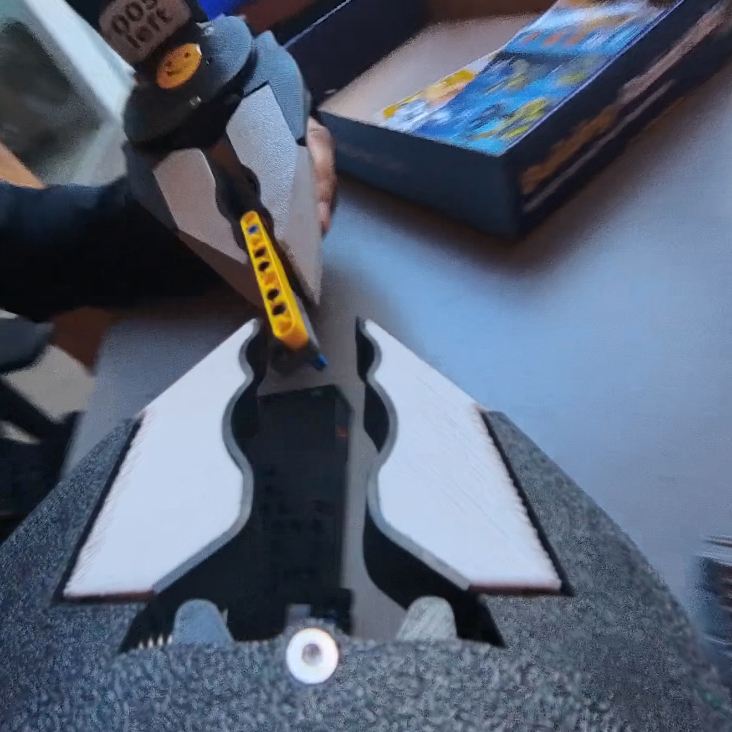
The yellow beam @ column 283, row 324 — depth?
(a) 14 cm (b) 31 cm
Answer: (a)
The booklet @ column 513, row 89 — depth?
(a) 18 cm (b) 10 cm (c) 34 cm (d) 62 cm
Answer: (c)
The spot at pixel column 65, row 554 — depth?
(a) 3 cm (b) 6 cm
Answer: (b)
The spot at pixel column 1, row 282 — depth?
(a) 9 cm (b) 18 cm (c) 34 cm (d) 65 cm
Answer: (c)
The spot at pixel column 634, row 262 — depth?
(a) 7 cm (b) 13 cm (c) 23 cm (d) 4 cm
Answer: (c)
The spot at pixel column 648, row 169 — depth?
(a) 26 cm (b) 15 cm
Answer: (a)
